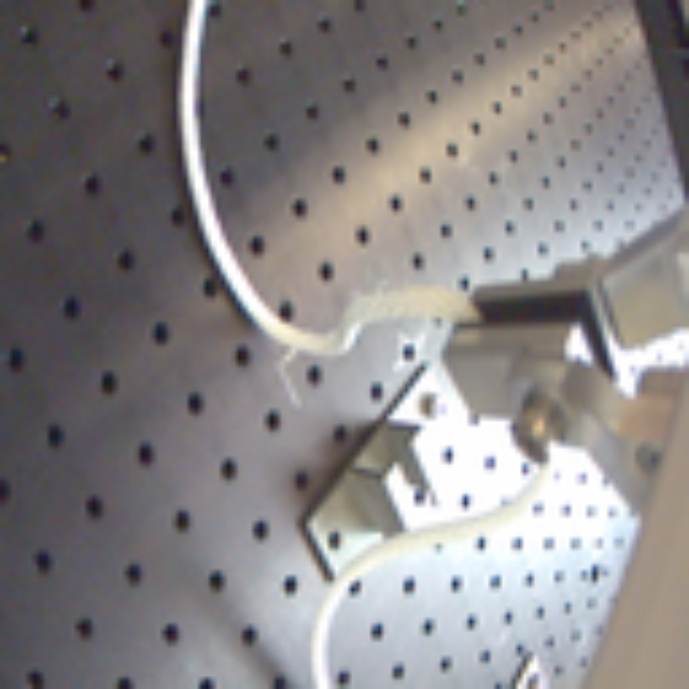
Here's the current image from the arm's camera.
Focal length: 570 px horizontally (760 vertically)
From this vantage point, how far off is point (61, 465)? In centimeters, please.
18.2 cm
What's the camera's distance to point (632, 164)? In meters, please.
0.434 m
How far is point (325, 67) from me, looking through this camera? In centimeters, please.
24.9 cm
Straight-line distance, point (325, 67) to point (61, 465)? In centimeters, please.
17.2 cm
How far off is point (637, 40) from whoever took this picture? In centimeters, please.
45.6 cm
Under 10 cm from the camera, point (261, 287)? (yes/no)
No
